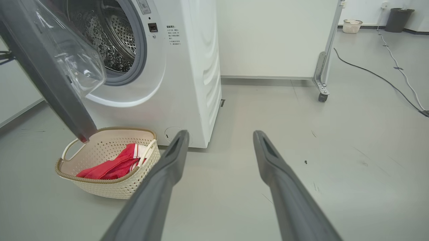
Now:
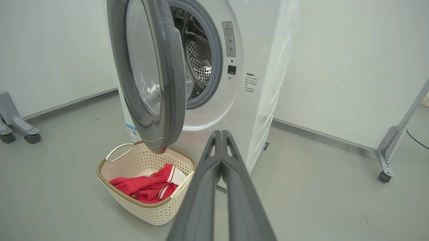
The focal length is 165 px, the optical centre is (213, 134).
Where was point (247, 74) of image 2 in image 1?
[167, 27]
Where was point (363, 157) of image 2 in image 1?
[305, 88]
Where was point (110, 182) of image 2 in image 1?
[76, 176]
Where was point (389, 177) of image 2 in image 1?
[326, 96]
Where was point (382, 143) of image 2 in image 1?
[316, 70]
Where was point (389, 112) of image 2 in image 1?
[315, 40]
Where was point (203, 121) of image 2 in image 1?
[147, 90]
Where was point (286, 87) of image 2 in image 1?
[224, 41]
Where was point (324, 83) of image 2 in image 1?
[255, 28]
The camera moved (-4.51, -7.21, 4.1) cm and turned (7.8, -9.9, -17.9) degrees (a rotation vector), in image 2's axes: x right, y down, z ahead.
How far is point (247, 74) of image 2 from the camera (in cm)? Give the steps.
In image 1: (167, 27)
Lens distortion: small
Without the rotation = (167, 27) rotated by (-7.8, 9.9, 17.9) degrees = (227, 54)
Shift in x = 227 - 247 = -20 px
Pixels from centre = 227 - 213 = 14 px
Depth = (focal length * move right - pixels from centre * move ahead) / shift = (165 * (-4.51) - 14 * 4.1) / (-20) = (-744.15 - 57.4) / (-20) = -801.55 / (-20) = 40.1 cm
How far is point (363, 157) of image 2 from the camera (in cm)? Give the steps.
In image 1: (305, 88)
Lens distortion: too large to triangulate
Depth ~ 88.8 cm
